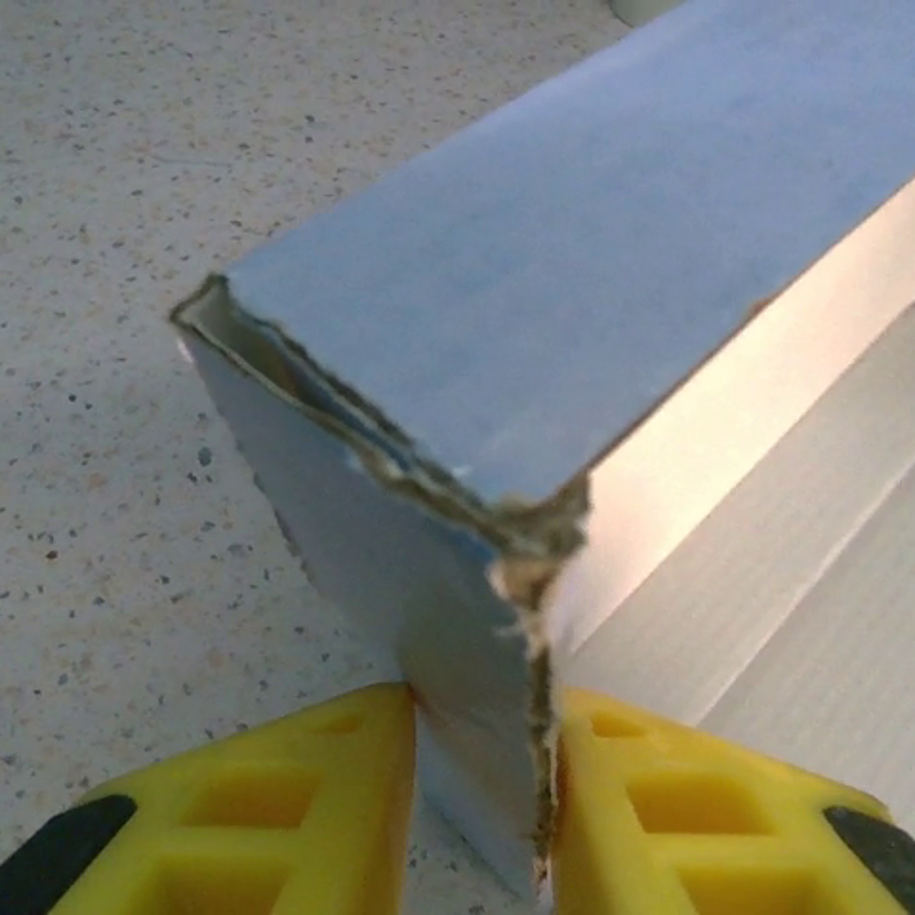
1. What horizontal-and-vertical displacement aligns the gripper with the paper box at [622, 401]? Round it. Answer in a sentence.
In the plane at right angles to the fingers, the tool must move to align with the paper box by 1 centimeter to the right and 5 centimeters up.
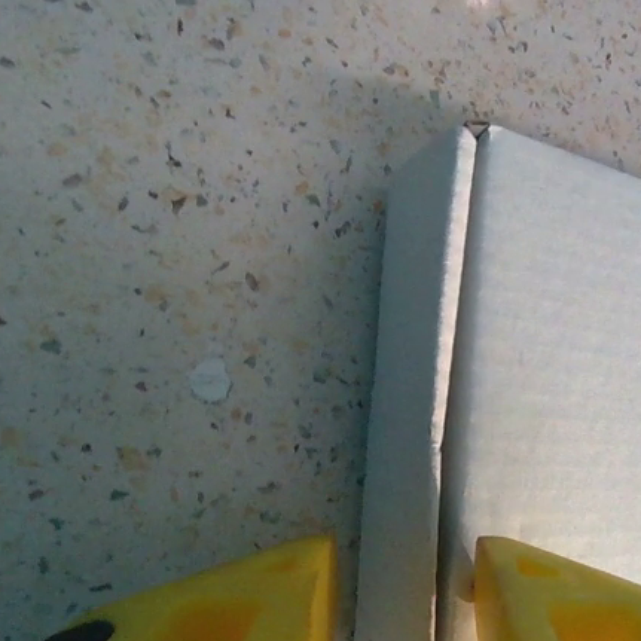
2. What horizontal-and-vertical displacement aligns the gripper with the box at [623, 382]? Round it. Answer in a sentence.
In the plane at right angles to the fingers, the tool must move to align with the box by 4 centimeters to the right and 2 centimeters up.
